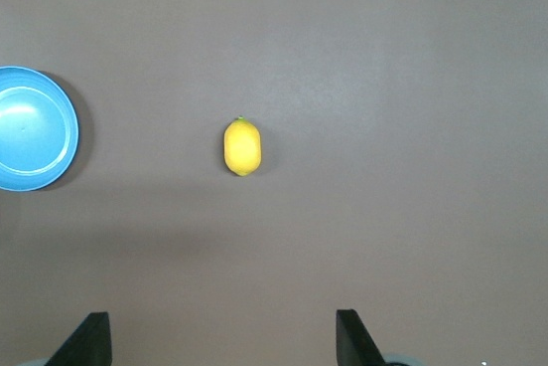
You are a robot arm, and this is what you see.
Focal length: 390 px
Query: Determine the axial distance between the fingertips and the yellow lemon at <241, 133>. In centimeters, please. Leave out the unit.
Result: 43.1
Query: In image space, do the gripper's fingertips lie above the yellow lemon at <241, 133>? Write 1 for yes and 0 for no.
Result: 0
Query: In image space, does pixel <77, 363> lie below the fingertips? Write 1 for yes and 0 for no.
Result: 1
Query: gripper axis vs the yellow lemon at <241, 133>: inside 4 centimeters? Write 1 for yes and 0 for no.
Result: 0
